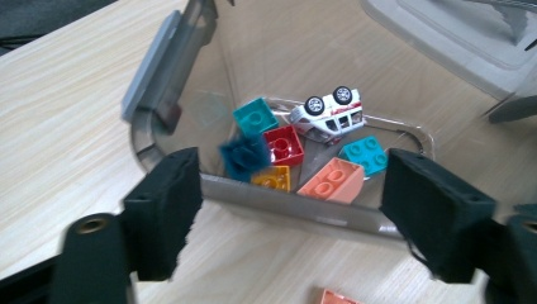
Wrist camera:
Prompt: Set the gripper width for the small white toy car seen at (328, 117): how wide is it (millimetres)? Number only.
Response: 38

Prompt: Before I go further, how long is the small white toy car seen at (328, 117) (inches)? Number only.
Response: 2.4

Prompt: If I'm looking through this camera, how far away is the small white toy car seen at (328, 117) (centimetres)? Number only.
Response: 23.5

